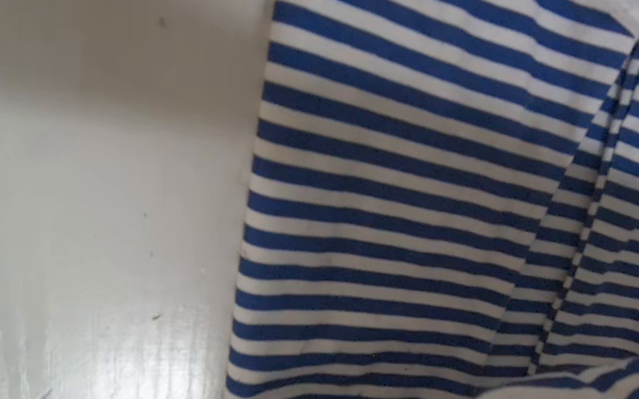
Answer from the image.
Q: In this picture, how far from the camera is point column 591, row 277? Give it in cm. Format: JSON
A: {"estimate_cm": 18.3}
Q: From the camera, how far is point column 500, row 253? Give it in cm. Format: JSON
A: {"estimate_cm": 17.1}
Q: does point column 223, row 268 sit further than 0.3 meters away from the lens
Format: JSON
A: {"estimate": false}
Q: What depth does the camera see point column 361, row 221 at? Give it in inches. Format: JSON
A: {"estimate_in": 6.2}
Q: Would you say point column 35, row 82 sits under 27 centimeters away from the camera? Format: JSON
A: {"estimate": true}
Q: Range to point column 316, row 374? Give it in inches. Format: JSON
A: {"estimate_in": 6.4}
